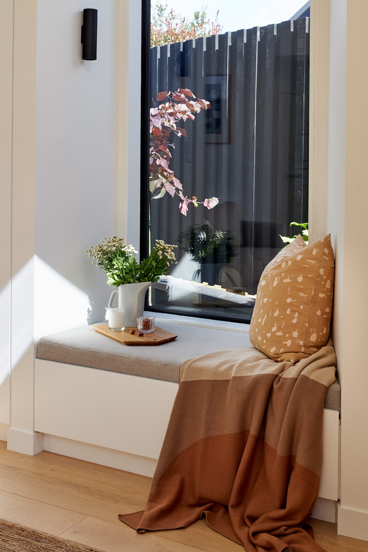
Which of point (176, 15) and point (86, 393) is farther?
point (176, 15)

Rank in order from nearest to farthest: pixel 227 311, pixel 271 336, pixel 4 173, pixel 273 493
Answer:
pixel 273 493, pixel 271 336, pixel 4 173, pixel 227 311

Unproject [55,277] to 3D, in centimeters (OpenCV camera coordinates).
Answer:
(-61, 1, 229)

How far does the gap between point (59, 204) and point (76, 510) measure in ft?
4.32

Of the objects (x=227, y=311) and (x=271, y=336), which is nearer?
(x=271, y=336)

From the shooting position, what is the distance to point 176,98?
2.73 meters

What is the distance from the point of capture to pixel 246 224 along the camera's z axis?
102 inches

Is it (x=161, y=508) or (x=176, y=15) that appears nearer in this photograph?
(x=161, y=508)

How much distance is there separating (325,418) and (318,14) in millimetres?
1783

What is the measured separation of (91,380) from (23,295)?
20.0 inches

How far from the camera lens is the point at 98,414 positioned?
6.66ft

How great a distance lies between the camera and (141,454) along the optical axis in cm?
195

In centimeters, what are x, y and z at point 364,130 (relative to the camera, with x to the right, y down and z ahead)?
(57, -46, 153)

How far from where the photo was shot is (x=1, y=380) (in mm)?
2279

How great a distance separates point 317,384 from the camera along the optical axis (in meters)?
1.61

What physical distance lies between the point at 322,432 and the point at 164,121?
6.28 feet

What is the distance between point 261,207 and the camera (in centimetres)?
254

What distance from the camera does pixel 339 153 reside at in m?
1.75

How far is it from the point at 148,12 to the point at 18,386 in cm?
217

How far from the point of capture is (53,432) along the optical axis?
215cm

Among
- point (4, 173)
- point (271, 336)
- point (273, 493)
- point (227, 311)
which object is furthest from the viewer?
point (227, 311)

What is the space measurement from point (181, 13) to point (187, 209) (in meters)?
1.09

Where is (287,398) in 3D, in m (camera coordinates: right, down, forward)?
(0.35, 0.41, 1.62)
